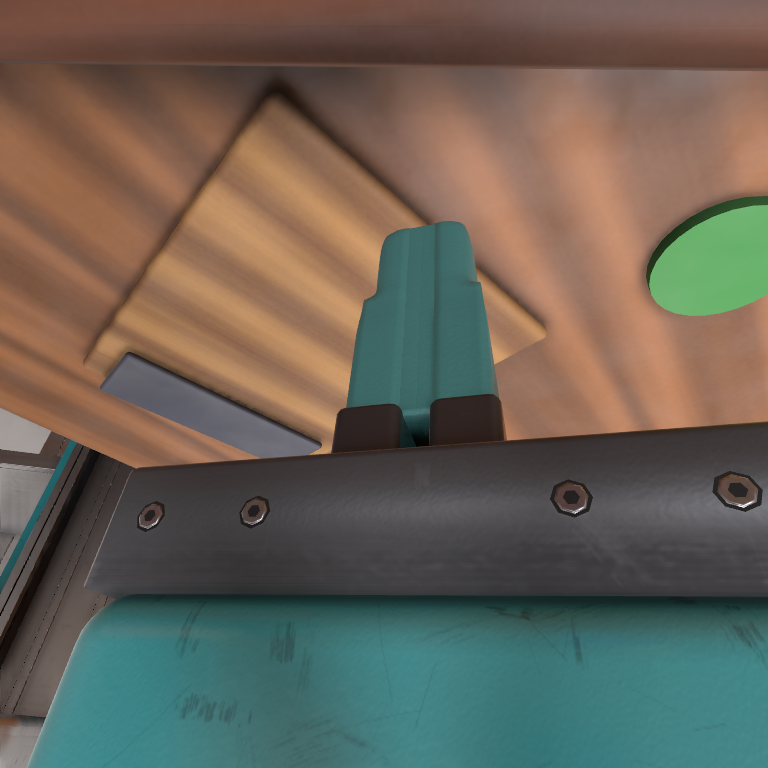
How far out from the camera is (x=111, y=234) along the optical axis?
22.9 cm

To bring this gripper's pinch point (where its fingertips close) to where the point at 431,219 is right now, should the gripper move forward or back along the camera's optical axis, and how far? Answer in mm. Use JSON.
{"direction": "forward", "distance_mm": 83}

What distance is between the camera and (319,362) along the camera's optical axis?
0.282 meters

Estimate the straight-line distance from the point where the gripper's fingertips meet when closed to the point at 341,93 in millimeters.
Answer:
93

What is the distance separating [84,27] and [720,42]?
16.5cm

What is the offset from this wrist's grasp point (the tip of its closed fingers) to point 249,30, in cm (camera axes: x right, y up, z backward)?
(-4.9, 6.7, -0.1)

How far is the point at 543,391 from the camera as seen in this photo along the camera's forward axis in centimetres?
30.3

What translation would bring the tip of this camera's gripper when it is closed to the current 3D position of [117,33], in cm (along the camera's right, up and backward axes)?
(-8.5, 6.8, -0.4)

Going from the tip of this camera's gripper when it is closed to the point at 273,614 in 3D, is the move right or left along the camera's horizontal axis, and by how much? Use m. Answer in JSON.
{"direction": "left", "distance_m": 0.028}

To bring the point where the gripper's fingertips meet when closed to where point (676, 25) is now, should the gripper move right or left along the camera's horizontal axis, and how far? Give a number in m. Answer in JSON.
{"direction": "right", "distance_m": 0.058}

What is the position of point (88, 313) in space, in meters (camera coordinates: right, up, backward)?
(-0.164, 0.039, -0.273)

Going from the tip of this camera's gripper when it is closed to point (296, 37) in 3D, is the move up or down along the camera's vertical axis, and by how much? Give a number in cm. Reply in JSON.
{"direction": "up", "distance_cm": 6.6}

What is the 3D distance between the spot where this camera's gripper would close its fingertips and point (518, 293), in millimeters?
126

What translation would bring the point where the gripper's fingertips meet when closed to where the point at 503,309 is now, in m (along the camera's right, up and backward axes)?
(0.044, 0.010, -0.111)

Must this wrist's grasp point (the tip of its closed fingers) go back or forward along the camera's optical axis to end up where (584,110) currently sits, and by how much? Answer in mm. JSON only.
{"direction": "forward", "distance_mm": 44}

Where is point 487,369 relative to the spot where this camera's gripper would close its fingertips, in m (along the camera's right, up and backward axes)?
(0.004, -0.023, 0.044)

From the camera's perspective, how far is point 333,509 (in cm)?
6.8

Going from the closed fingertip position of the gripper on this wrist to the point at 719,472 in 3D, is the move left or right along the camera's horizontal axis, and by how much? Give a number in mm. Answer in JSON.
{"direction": "right", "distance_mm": 25}
